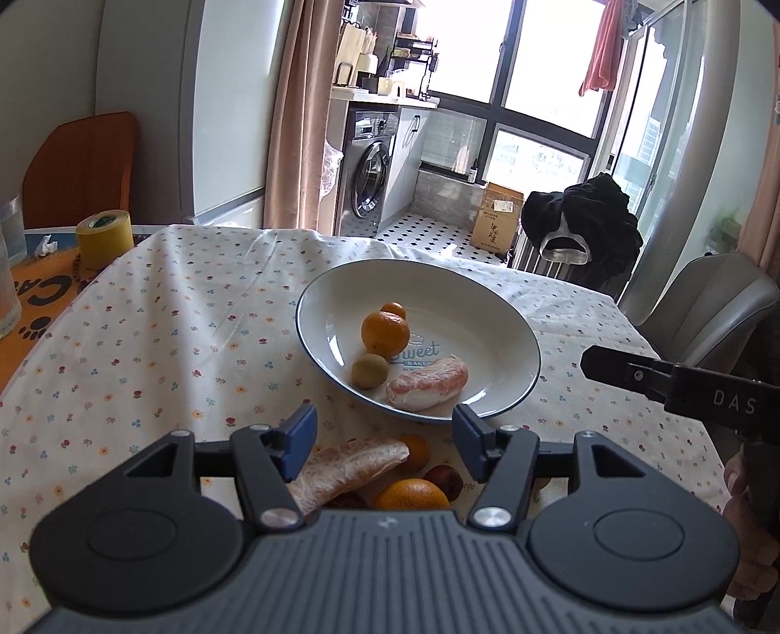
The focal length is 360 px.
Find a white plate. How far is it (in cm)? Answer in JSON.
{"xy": [453, 315], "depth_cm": 35.9}
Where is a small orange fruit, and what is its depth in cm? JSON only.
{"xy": [415, 494], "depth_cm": 17.5}
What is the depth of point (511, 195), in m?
2.307
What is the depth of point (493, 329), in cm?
33.9
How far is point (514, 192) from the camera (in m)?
2.363
